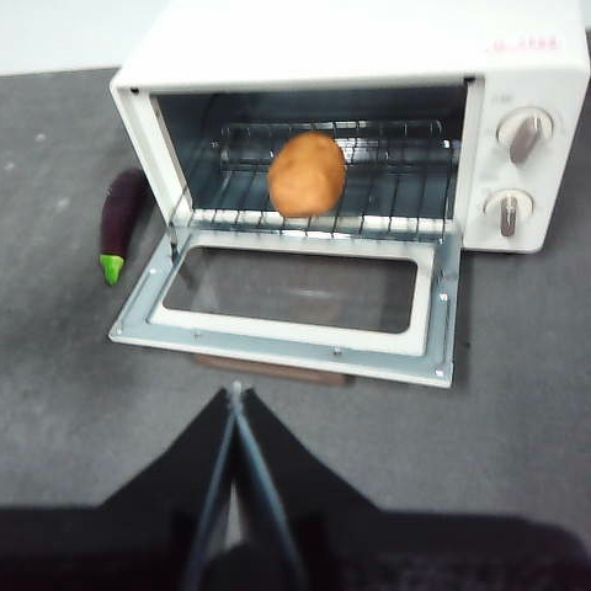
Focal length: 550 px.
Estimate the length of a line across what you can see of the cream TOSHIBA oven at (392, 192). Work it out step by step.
Real size: about 35.6 cm
Edge pixels: (152, 191), (555, 193)
Apparent size = sqrt((555 - 152)^2 + (193 - 191)^2) = 403 px
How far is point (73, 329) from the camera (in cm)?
56.9
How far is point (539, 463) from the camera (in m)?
0.40
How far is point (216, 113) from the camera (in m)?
0.62
